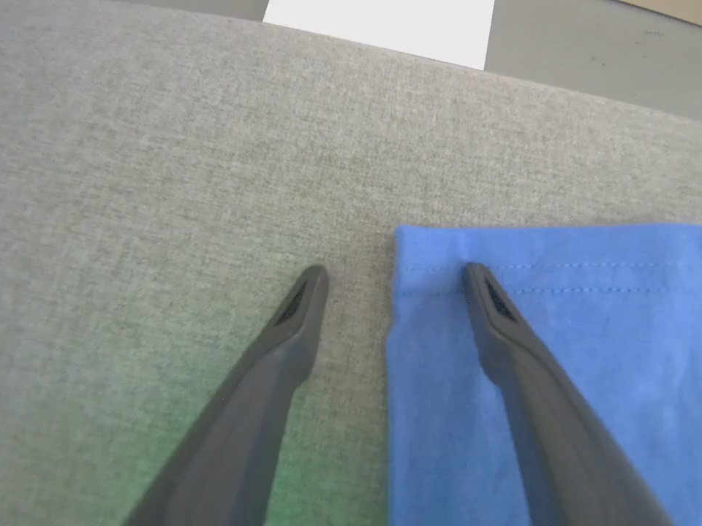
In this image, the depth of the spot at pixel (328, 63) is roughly 113mm.
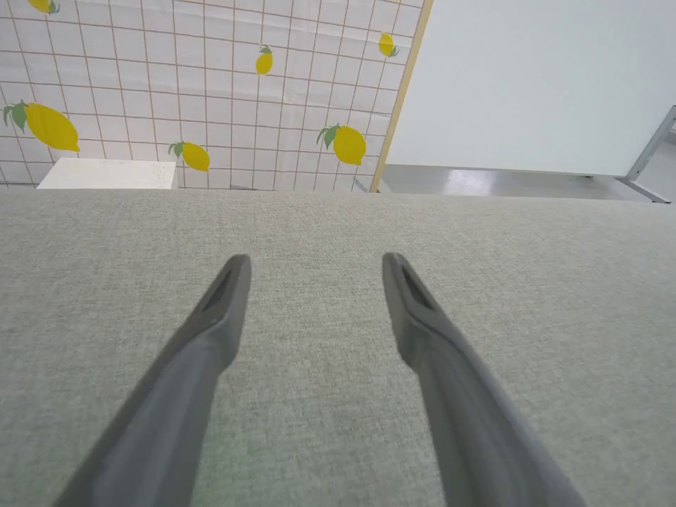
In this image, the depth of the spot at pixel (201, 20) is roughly 555mm.
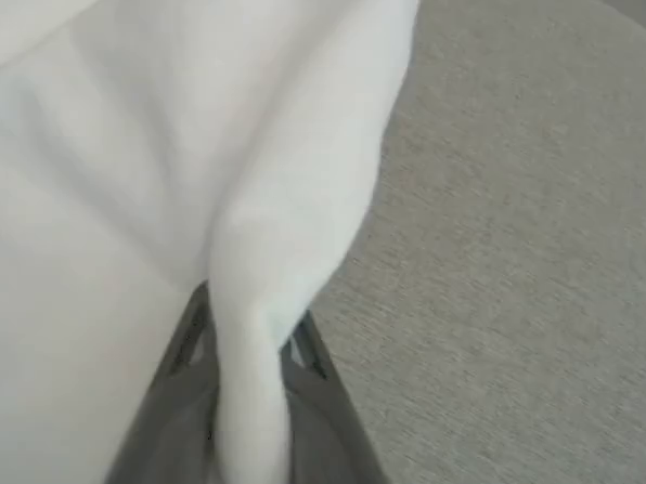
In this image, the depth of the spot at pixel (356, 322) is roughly 175mm.
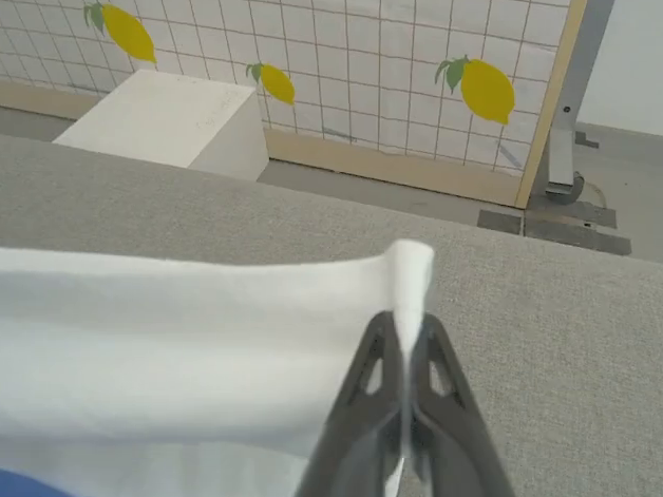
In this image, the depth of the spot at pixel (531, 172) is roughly 816mm.
